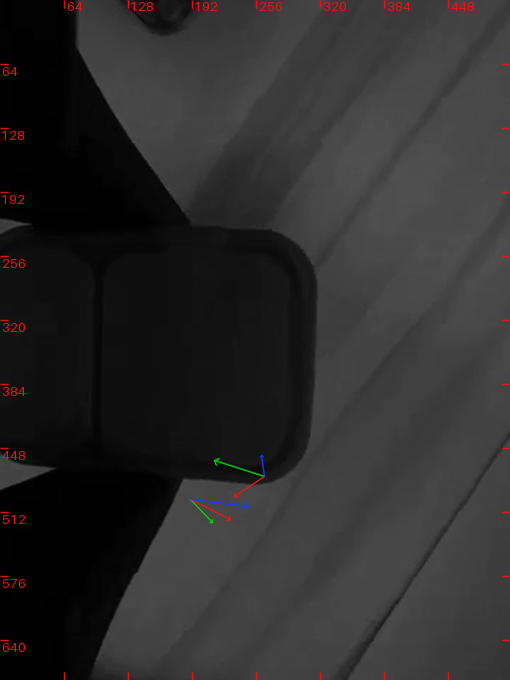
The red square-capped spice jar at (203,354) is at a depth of 8.4cm.
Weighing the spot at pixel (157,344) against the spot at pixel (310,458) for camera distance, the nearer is the spot at pixel (157,344).
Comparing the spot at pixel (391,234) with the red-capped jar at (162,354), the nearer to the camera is the red-capped jar at (162,354).
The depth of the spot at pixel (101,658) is 19.2cm.
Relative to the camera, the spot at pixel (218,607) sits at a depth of 18.3cm.
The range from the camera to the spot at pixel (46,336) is 8.7cm.
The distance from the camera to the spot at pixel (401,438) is 16.7cm.
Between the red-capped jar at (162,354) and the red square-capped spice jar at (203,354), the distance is 0.8cm.
